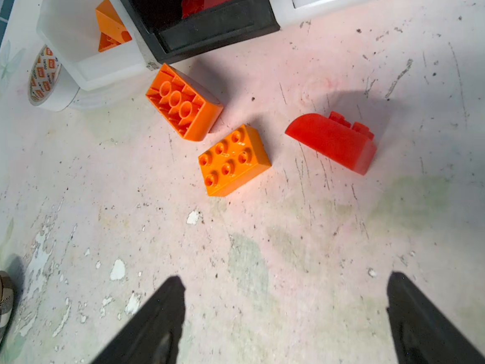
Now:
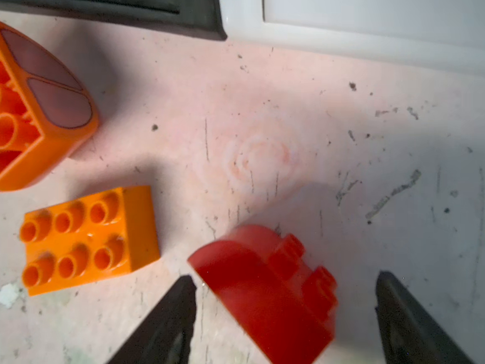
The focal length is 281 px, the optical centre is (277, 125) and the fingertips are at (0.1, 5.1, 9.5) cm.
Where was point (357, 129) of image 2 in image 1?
[367, 52]
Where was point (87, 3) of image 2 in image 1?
[210, 39]
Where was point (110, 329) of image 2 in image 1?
[252, 215]
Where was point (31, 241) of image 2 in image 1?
[205, 165]
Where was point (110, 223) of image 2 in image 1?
[242, 143]
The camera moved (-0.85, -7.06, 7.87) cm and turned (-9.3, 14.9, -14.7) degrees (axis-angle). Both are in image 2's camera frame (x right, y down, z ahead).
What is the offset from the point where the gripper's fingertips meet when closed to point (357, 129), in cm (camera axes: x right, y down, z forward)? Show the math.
In image 1: (367, 52)
Lens distortion: small, but non-square pixels can throw off triangulation
Depth by eye ≈ 12.2 cm
Right of the camera = (x - centre x) * depth / focal length = (357 - 277) * 12.2 / 281 = 3.5 cm
Down from the camera = (y - centre y) * depth / focal length = (129 - 125) * 12.2 / 281 = 0.2 cm
From the fingertips = (right, down, depth) - fingertips = (3.5, 0.2, 12.2) - (0.1, 5.1, 9.5) = (3.4, -4.9, 2.7) cm
Between the fingers? no
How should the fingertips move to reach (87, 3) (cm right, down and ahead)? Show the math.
In image 1: (210, 39)
Lens distortion: small
Corrected for the turn = (210, 39) rotated by (9.3, -14.9, 14.7) degrees = (154, -53)
Shift in x = 154 - 87 = 67 px
Pixels from centre = 154 - 277 = -123 px
Depth = (focal length * move right - pixels from centre * move ahead) / shift = (281 * (-0.85) - (-123) * 7.87) / 67 = (-238.85 - (-968.01)) / 67 = 729.16 / 67 = 10.9 cm
Right of the camera ≈ -7.4 cm
Down from the camera ≈ -4.4 cm
From the fingertips = (right, down, depth) - fingertips = (-7.4, -4.4, 10.9) - (0.1, 5.1, 9.5) = (-7.5, -9.5, 1.4) cm
Between the fingers? no
